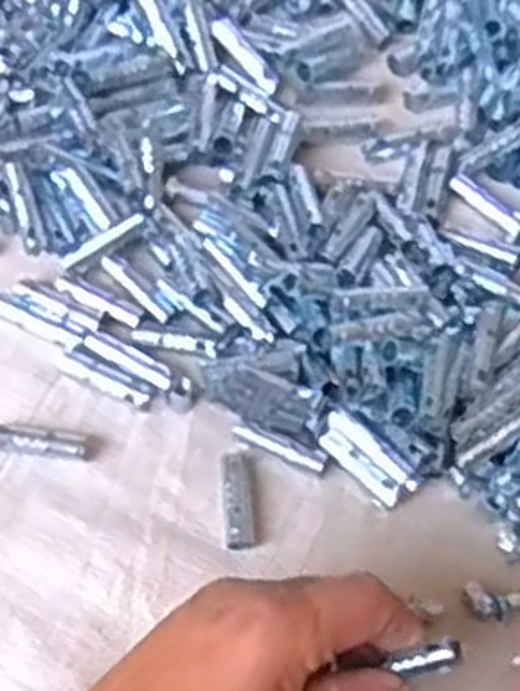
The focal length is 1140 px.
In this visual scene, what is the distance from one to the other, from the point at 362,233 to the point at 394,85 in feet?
0.319

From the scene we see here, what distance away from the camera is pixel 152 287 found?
0.511 meters

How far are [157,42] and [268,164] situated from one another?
9.0 cm

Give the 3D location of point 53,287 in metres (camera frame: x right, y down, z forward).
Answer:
(-0.091, -0.025, 0.506)

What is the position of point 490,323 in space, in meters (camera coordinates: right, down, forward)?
(0.099, -0.009, 0.498)

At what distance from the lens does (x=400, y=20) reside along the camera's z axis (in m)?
0.599

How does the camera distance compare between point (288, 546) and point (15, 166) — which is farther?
point (15, 166)

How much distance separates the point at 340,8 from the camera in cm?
59.5

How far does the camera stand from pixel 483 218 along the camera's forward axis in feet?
1.793

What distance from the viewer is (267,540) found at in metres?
0.462

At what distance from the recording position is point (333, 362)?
0.488 m

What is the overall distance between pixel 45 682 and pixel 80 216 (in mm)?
210

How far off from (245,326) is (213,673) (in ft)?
0.624

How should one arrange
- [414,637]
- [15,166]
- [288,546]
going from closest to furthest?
[414,637]
[288,546]
[15,166]

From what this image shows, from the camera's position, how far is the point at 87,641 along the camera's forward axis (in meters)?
0.433

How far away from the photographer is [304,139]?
559 mm

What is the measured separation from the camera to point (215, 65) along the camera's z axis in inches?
22.40

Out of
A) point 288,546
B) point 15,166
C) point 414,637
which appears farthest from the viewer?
point 15,166

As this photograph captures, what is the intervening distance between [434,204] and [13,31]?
217 mm

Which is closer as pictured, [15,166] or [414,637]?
[414,637]

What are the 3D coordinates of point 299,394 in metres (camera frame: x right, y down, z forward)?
(0.017, 0.021, 0.485)

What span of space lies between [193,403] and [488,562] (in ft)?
0.462
